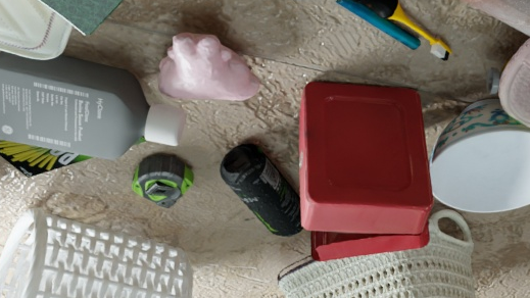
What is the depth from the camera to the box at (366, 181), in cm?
93.0
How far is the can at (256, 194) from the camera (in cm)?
104.7
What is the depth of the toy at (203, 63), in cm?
87.2
